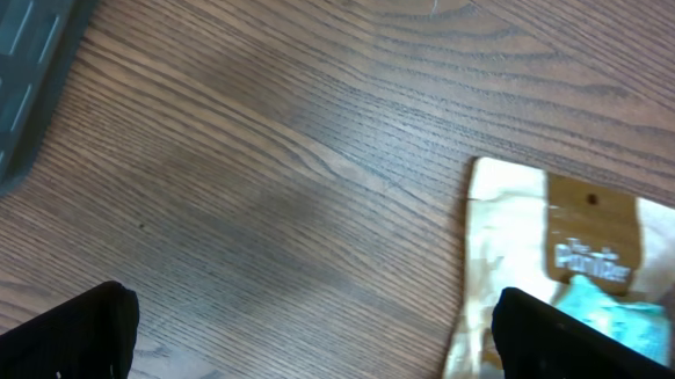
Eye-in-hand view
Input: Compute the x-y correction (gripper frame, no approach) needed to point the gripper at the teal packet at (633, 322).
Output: Aligning the claw with the teal packet at (633, 322) in the tool frame takes 21.3 cm right and 12.6 cm down.
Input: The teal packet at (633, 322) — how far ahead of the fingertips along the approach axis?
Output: About 10.7 cm.
